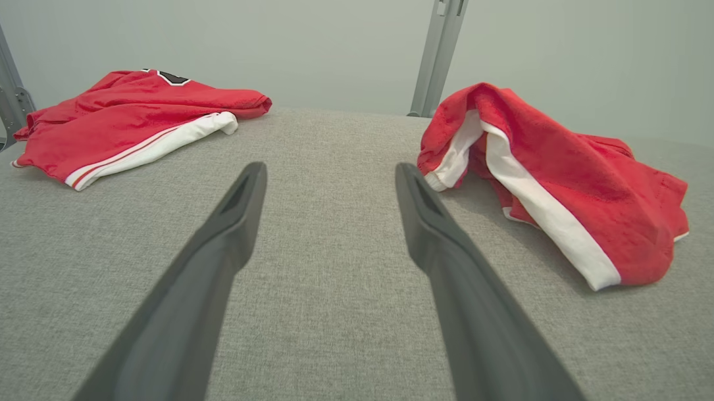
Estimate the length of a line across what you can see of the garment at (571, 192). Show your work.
Physical size ≈ 20.1 cm
Opposite edges: (437, 108), (672, 256)
Apparent size = √((672 − 437)² + (256 − 108)²) = 278 px
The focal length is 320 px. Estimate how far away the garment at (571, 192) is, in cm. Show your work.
Depth = focal length × physical size ÷ apparent size = 320 × 20.1 ÷ 278 = 23.1 cm
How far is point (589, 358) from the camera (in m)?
0.18
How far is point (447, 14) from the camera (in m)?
0.69
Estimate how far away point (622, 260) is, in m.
0.21
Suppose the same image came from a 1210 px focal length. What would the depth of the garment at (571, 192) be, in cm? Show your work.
Depth = focal length × physical size ÷ apparent size = 1210 × 20.1 ÷ 278 = 87.5 cm
